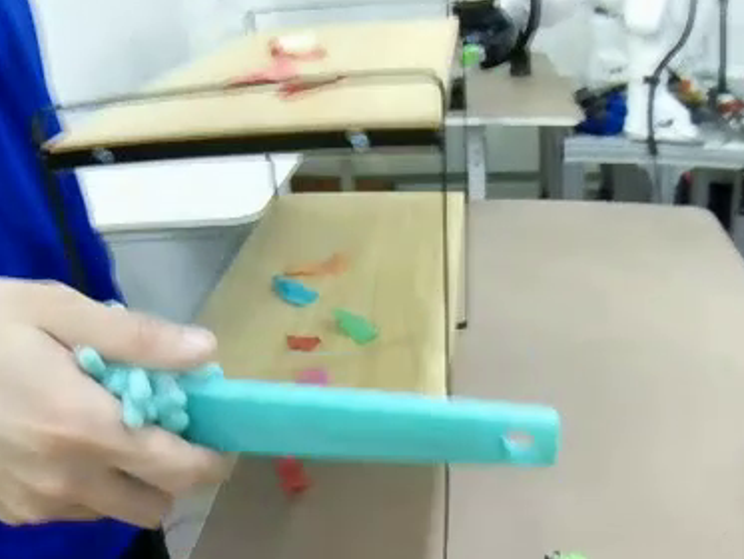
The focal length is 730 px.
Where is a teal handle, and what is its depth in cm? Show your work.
Position in the image: (236, 416)
Opposite edges: (188, 413), (560, 441)
Span in the image = √((560 − 188)² + (441 − 413)²) = 373 px
Physical span ≈ 13.9 cm
Depth = focal length × physical span ÷ span in the image = 730 × 13.9 ÷ 373 = 27.2 cm
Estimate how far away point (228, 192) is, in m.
1.272
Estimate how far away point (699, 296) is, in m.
0.802
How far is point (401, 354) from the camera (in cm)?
47.9
